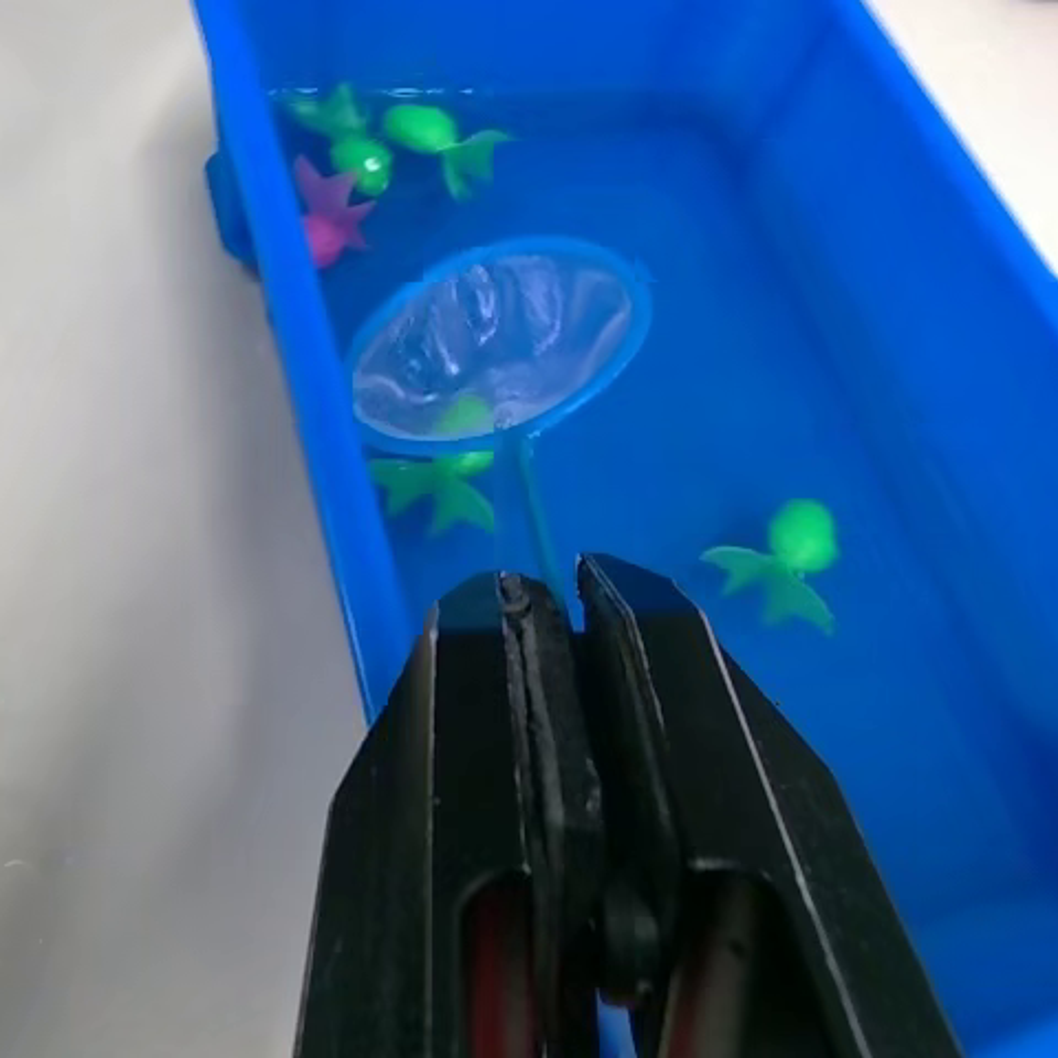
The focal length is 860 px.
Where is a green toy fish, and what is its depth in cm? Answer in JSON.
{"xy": [333, 115], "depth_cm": 24.3}
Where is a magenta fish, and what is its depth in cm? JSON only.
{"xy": [329, 221], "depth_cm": 23.7}
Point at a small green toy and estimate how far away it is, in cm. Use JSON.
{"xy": [799, 530], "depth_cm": 22.5}
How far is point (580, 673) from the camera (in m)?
0.075
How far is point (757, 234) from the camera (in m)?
0.286
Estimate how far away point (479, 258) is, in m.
0.199
